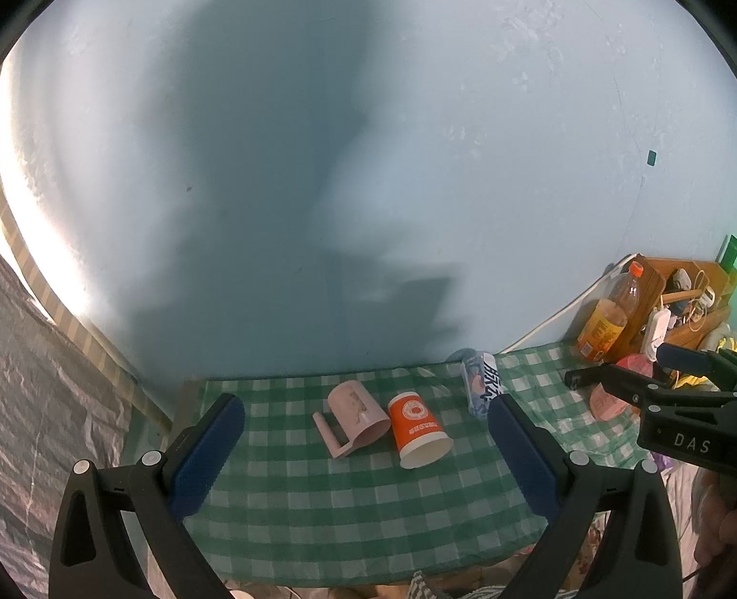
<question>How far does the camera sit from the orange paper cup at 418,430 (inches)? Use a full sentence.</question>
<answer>The orange paper cup at 418,430 has a depth from the camera of 15.4 in.</answer>
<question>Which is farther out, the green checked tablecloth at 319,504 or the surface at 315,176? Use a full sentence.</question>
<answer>Between the green checked tablecloth at 319,504 and the surface at 315,176, the more distant from the lens is the green checked tablecloth at 319,504.</answer>
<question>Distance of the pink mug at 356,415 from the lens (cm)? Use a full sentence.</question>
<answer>The camera sees the pink mug at 356,415 at a depth of 41.7 cm.</answer>
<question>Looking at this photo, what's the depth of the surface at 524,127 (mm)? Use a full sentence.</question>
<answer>From the lens, the surface at 524,127 is about 286 mm away.</answer>
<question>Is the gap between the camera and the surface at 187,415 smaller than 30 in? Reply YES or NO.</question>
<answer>YES.</answer>
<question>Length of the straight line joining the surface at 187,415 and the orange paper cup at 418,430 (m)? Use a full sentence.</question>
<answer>The direct distance between the surface at 187,415 and the orange paper cup at 418,430 works out to 0.434 m.</answer>
